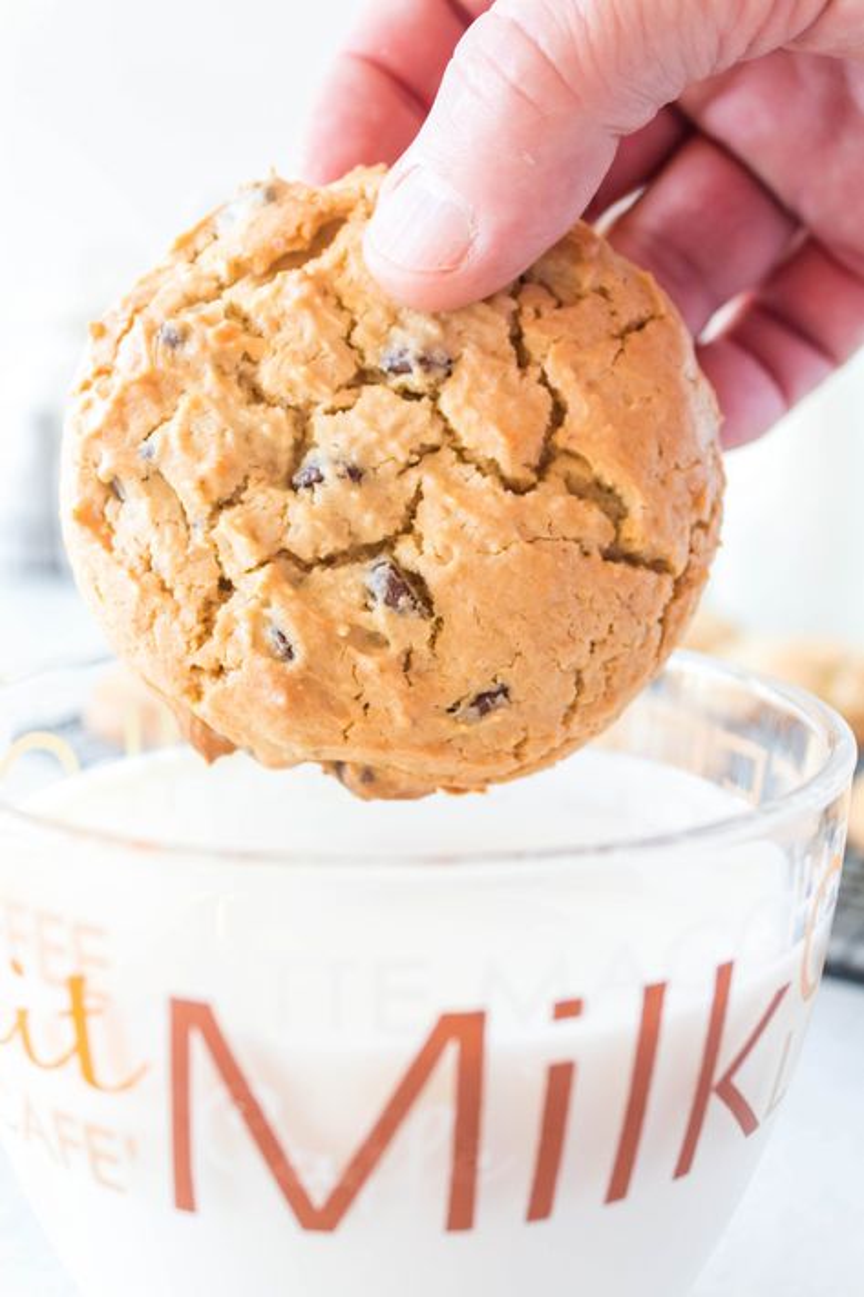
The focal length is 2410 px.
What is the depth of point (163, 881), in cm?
28.8
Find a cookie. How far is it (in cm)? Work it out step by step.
Pixel: (388, 499)
Edge pixels: (70, 433), (705, 559)
Size in pixels = √((705 − 70)² + (559 − 433)²) = 647 px
Actual size ≈ 8.3 cm
Depth = focal length × actual size / size in pixels = 2410 × 8.3 / 647 = 30.9 cm
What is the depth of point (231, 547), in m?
0.305
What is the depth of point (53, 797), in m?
0.359
